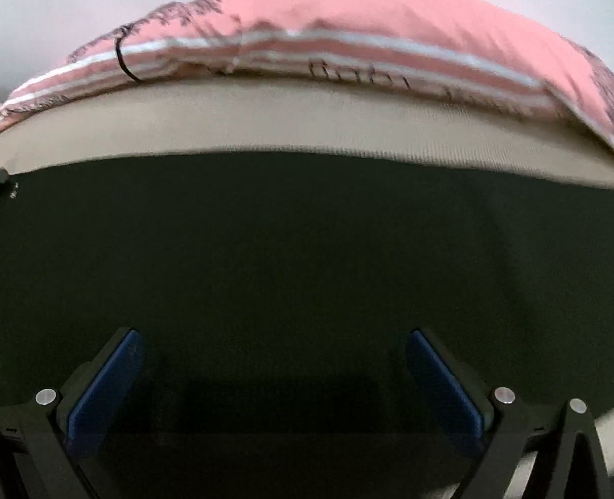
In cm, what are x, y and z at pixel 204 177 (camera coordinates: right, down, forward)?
(-6.6, -4.7, 19.3)

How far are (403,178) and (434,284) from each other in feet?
0.232

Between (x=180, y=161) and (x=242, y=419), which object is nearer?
(x=242, y=419)

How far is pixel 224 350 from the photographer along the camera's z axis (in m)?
0.141

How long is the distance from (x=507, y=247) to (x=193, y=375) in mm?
186

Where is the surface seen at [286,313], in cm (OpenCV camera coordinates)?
(-1.0, 3.1, 14.9)

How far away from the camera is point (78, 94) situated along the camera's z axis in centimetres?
26.3

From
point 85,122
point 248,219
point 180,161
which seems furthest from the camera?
point 85,122

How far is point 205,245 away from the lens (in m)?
0.168

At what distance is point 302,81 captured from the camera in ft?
0.794

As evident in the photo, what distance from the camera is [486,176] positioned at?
0.614ft

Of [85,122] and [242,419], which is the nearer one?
[242,419]

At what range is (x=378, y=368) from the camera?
0.135m

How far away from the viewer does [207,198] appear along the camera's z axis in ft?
0.603

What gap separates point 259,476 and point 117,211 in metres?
0.181

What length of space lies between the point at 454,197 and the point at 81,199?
0.863ft

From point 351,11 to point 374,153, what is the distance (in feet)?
0.364

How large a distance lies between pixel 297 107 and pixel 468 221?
0.150 m

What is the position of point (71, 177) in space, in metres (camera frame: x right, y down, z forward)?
(-0.198, -0.060, 0.204)

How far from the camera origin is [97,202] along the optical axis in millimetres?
188

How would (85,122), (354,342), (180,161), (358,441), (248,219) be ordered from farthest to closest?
1. (85,122)
2. (180,161)
3. (248,219)
4. (354,342)
5. (358,441)

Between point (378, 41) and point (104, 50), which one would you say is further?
point (104, 50)

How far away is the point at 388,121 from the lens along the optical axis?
0.707 feet
